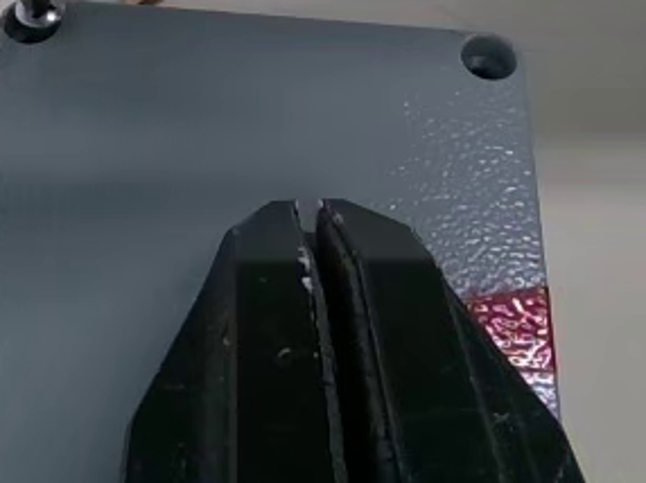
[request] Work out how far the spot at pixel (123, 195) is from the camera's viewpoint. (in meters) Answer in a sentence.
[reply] Relative to the camera, the spot at pixel (123, 195) sits at a depth of 0.104 m.
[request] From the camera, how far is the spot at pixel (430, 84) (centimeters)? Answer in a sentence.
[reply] The range from the camera to the spot at pixel (430, 84) is 11.6 cm.
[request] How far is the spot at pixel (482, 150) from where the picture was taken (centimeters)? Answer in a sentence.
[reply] The distance from the camera to the spot at pixel (482, 150) is 11.2 cm.
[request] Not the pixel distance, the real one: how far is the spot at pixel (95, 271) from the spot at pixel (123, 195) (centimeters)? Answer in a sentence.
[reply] The Euclidean distance from the spot at pixel (95, 271) to the spot at pixel (123, 195) measures 1.0 cm.
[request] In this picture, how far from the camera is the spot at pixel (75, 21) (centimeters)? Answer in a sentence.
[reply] Relative to the camera, the spot at pixel (75, 21) sits at a depth of 11.3 cm.
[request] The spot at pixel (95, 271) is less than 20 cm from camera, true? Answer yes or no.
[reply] yes
